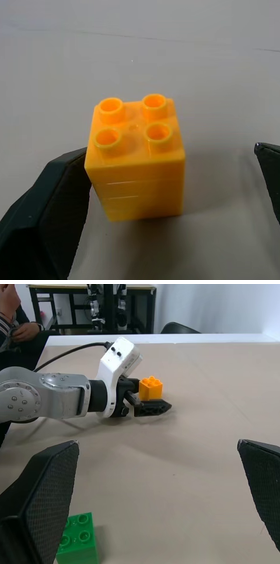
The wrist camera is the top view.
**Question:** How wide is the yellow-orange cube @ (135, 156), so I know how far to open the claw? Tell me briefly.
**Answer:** 1.2 inches

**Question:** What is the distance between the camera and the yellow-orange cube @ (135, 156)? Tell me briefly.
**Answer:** The camera is 2.8 inches from the yellow-orange cube @ (135, 156).

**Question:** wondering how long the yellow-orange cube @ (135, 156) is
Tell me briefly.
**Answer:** That's around 1.8 inches.

